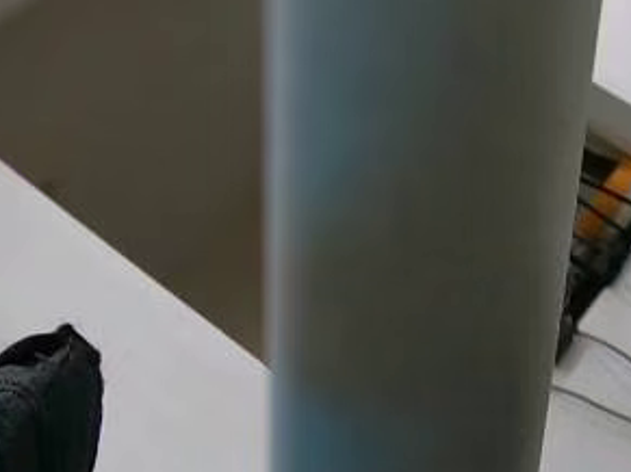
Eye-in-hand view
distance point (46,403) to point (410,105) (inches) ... 2
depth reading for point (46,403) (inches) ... 3
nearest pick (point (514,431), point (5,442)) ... point (5,442)
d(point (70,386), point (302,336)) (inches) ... 1
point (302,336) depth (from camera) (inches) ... 4
